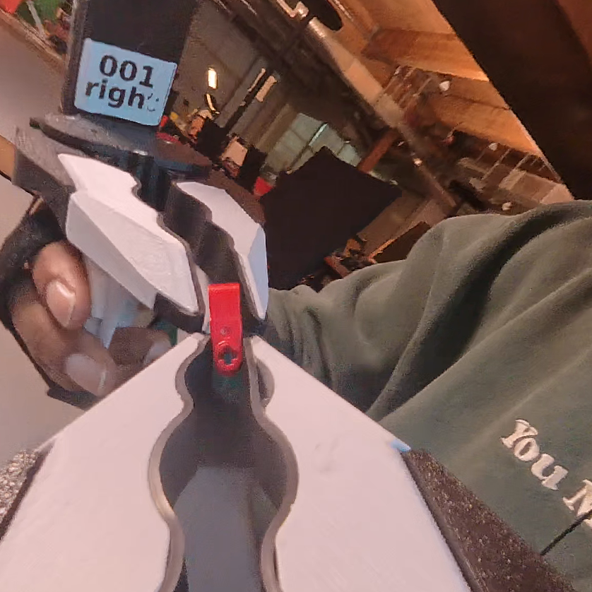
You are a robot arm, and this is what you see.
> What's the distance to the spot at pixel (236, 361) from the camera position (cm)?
about 13.6 centimeters
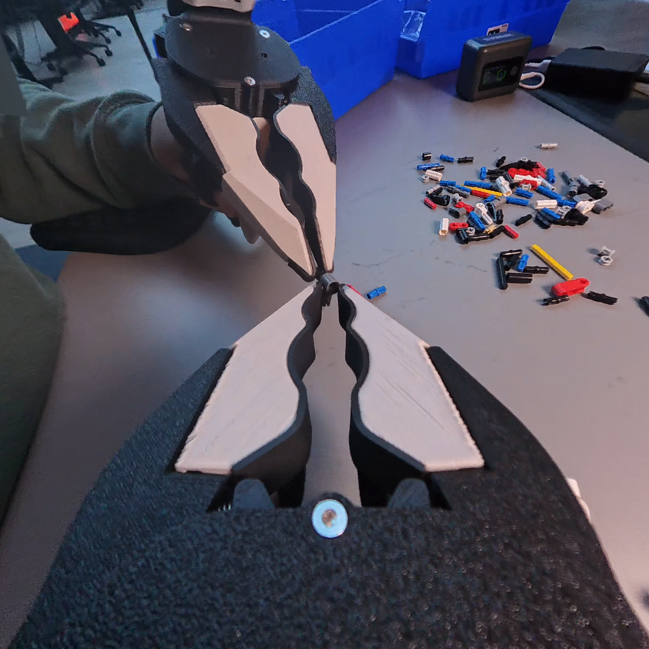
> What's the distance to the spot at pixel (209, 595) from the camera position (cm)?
about 4.5 centimeters
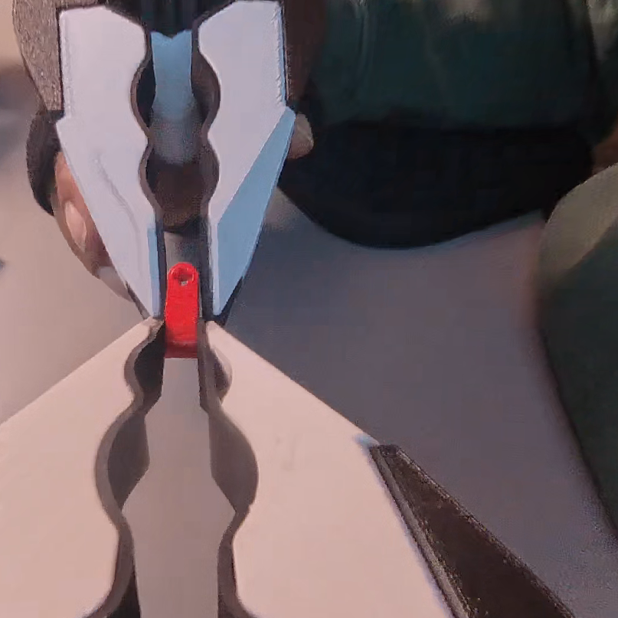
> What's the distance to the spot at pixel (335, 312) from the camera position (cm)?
about 29.3 centimeters
